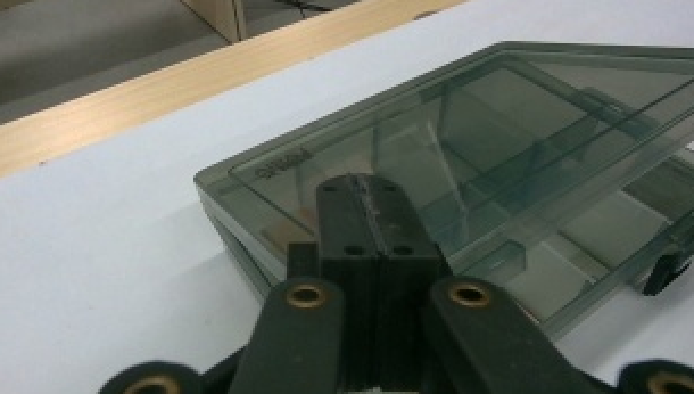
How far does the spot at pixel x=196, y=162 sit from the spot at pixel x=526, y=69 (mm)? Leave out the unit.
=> 196
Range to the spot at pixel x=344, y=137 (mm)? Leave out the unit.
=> 245
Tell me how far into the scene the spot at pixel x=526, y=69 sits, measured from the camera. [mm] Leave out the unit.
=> 274
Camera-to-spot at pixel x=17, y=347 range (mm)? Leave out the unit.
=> 208
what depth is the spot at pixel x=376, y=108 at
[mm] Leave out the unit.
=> 257
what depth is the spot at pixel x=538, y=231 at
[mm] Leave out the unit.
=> 150
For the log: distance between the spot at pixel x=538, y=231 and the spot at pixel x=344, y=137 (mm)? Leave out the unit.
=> 118
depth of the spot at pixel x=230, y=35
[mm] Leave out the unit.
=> 1756
